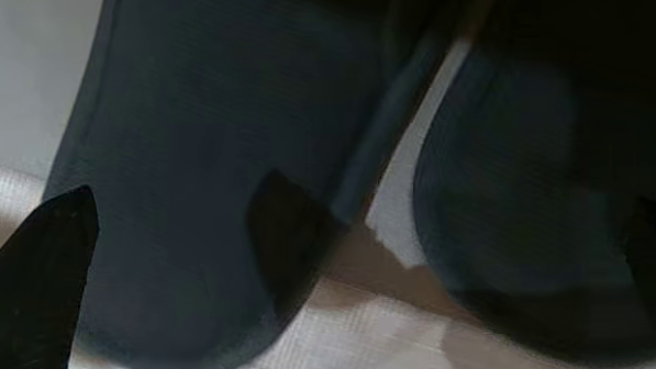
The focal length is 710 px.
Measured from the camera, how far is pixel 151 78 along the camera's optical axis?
0.636ft

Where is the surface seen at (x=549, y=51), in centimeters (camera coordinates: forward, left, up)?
(18.1, -5.5, 3.3)

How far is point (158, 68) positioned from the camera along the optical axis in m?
0.19

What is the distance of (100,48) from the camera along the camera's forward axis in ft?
0.64

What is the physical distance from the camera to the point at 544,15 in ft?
0.59

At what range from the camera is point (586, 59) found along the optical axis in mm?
179

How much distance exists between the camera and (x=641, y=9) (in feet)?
0.58

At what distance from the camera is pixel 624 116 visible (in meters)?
0.18

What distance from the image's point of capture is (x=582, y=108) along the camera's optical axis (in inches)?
7.11

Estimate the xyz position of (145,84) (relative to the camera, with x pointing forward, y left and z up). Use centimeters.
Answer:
(19.4, 5.0, 2.7)

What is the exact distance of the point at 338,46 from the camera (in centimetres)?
18.5
